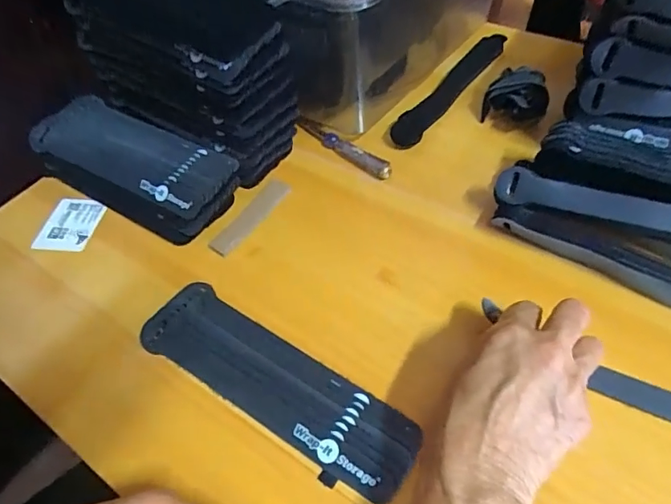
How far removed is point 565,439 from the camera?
0.23m

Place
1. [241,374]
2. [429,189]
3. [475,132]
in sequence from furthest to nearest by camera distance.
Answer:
1. [475,132]
2. [429,189]
3. [241,374]

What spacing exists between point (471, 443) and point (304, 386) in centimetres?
12.1

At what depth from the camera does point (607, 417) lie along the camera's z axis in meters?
0.29

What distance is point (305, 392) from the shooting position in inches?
12.38

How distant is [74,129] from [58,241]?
0.369 feet

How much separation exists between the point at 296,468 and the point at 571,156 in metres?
0.29

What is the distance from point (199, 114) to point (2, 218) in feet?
0.68

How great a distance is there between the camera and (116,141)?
0.45 meters

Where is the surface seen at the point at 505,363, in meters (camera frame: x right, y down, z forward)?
(0.084, 0.055, 0.245)

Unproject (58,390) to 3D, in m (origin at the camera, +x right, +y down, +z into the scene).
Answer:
(-0.189, 0.094, 0.335)

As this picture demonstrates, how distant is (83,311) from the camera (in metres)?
0.38

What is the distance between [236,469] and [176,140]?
0.966 feet

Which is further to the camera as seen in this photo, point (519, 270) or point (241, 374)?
point (519, 270)

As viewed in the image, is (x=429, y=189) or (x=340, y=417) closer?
(x=340, y=417)

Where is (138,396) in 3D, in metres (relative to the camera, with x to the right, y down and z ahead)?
(-0.131, 0.096, 0.326)

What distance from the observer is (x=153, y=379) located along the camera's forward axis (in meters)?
0.33

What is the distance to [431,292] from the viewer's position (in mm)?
361

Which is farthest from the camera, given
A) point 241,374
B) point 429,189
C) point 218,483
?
point 429,189

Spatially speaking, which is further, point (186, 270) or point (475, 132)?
point (475, 132)

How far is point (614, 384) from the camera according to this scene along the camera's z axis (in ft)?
0.99

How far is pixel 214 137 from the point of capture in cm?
44.3

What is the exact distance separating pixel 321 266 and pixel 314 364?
0.276 feet
